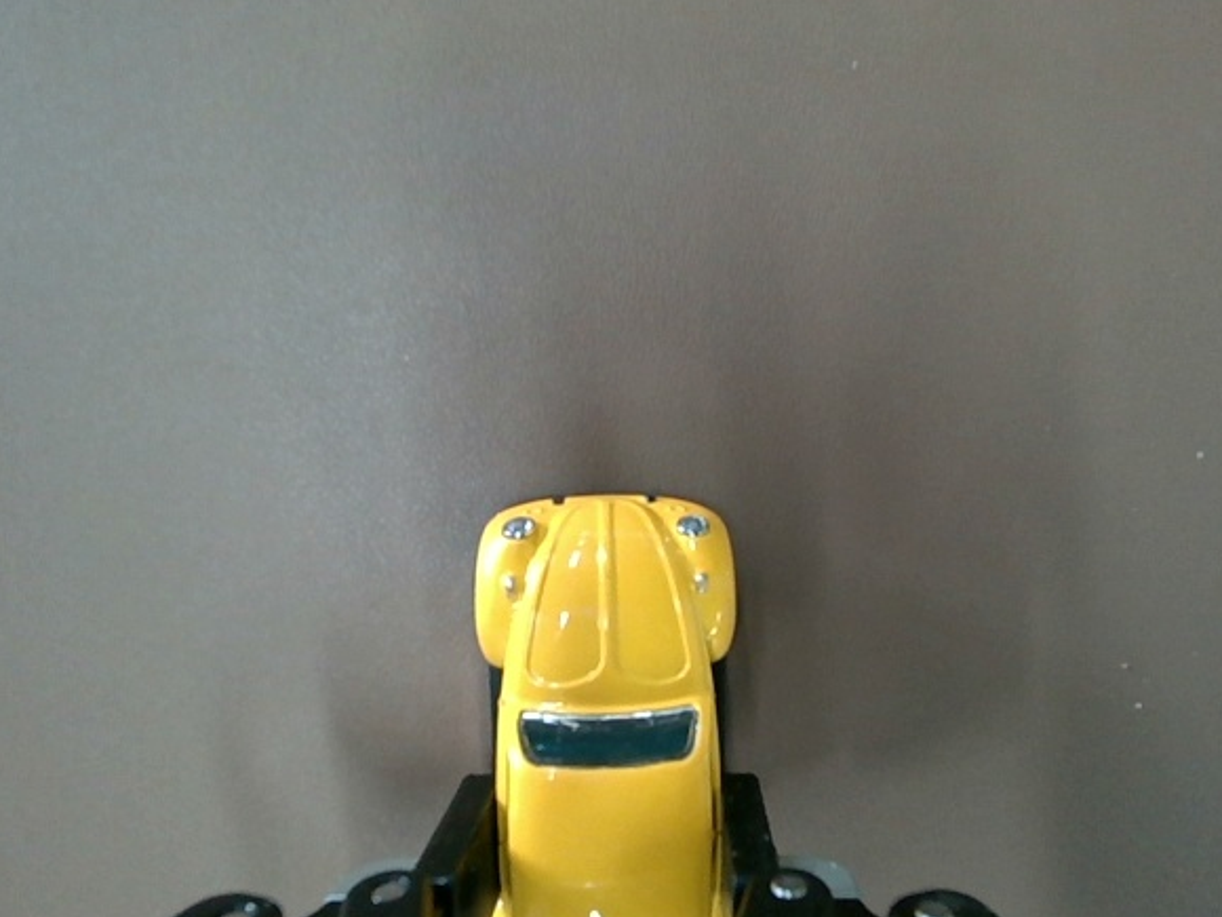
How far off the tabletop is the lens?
16.2 cm

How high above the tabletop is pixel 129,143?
0.0 cm

